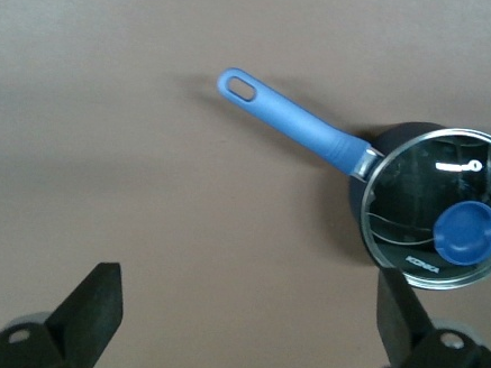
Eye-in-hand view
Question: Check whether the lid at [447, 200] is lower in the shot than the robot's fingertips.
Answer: No.

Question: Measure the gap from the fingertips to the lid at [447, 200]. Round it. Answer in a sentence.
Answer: The lid at [447, 200] sits 0.30 m from the gripper's fingertips.

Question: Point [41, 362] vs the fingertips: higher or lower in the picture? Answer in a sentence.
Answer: Point [41, 362] is lower in the picture.

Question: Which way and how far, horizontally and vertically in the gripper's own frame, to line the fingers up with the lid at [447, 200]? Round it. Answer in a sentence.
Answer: In gripper coordinates, pointing the fingers straight at the lid at [447, 200] calls for a shift of 0.17 m right and 0.03 m down.

